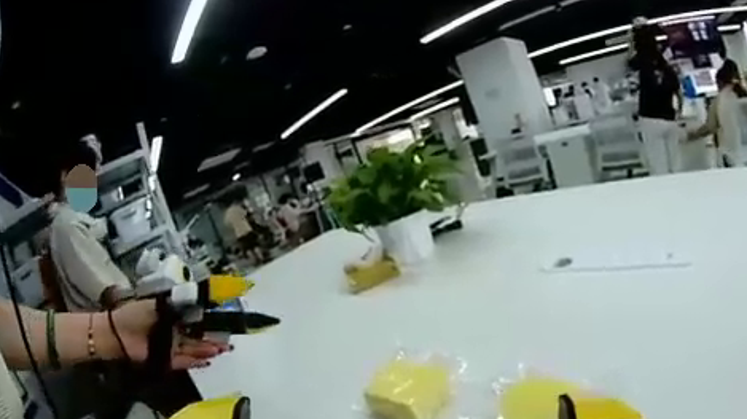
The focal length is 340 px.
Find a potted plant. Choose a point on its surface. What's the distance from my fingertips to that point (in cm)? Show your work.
Where the fingertips would meet: at (431, 389), depth ≈ 12.8 cm
Potted plant: at (389, 193), depth ≈ 80.8 cm
Forward = object depth − fingertip depth = 80.8 − 12.8 = 68.0 cm
Right of the fingertips ≈ -4.6 cm
Down from the fingertips ≈ -19.9 cm
Straight-line distance = √(forward² + right² + down²) = √(68.0² + (-4.6)² + (-19.9)²) = 71.0 cm
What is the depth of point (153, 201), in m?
1.928
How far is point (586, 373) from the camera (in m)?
0.324
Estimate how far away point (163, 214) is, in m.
1.876
